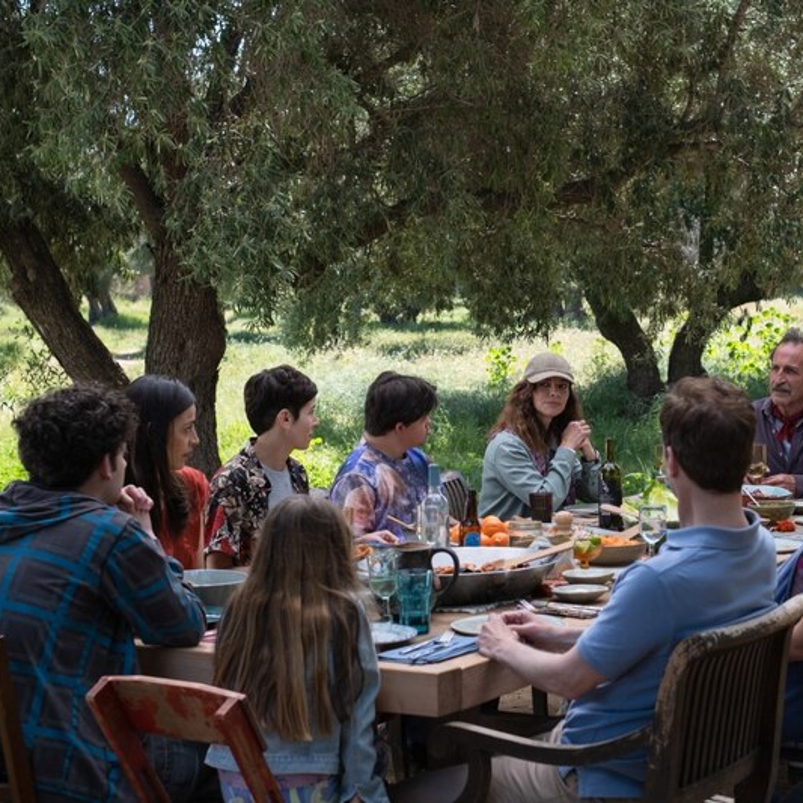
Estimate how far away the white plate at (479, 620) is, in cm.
373.6
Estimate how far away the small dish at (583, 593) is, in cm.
414.1
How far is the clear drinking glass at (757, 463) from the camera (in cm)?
628.5
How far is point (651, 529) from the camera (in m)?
4.906
